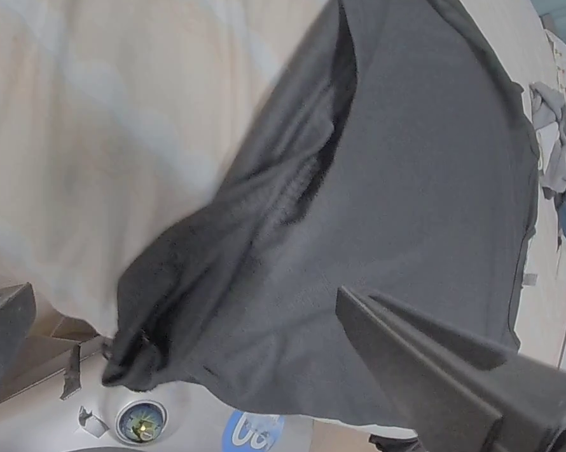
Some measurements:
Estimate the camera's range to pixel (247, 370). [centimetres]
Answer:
17.2
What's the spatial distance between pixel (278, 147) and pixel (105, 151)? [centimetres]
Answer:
8.3
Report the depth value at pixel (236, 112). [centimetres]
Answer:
14.6
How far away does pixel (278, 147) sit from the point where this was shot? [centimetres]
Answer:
16.1
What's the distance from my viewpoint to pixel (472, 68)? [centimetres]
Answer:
35.4
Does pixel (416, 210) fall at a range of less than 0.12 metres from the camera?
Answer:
nope
